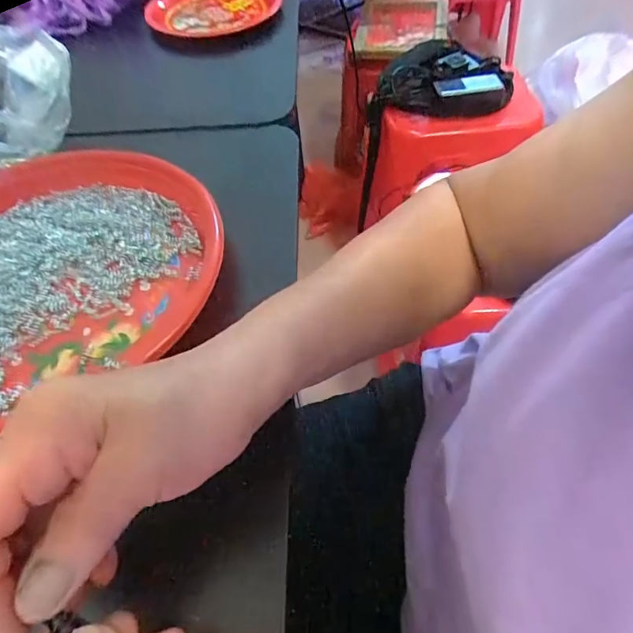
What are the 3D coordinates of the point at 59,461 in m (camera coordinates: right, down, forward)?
(-0.085, 0.048, 0.155)

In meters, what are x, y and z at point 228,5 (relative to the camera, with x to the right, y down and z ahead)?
(-0.109, -0.387, 0.564)

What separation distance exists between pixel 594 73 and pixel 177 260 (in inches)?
55.35

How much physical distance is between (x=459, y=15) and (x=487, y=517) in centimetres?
221.6

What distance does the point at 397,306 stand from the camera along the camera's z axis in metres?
0.278

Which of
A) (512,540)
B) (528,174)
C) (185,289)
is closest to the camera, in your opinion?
(512,540)

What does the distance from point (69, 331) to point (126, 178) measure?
0.139m

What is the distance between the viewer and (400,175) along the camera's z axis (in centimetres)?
91.0

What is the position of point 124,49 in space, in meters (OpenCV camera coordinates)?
(-0.250, -0.348, 0.593)

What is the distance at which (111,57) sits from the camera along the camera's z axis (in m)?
0.611

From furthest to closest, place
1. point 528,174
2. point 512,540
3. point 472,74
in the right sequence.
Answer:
point 472,74
point 528,174
point 512,540

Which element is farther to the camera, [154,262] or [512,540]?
[154,262]

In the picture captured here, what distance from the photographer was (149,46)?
57.3 cm

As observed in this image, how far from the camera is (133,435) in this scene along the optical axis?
0.523ft

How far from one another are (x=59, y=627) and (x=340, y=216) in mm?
1134

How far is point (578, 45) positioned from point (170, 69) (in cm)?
121.0

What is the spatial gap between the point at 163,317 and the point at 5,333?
0.331ft

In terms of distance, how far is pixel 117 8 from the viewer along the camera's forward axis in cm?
56.3

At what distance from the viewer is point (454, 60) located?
3.169 ft

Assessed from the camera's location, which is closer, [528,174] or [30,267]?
[528,174]

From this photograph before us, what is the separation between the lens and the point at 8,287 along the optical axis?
0.319 metres

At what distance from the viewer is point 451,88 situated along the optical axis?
2.874 ft
